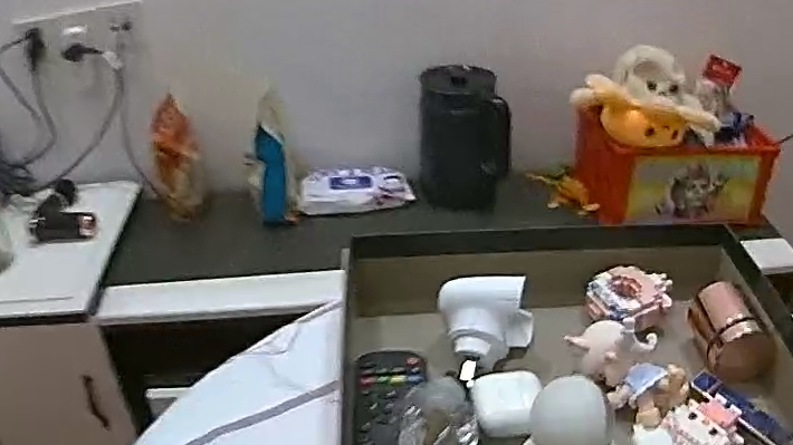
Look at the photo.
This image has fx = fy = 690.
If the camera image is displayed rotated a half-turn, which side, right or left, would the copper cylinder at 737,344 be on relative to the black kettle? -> Left
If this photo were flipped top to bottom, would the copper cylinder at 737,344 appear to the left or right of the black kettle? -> Right
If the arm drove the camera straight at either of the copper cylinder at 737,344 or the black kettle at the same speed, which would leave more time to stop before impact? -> The black kettle
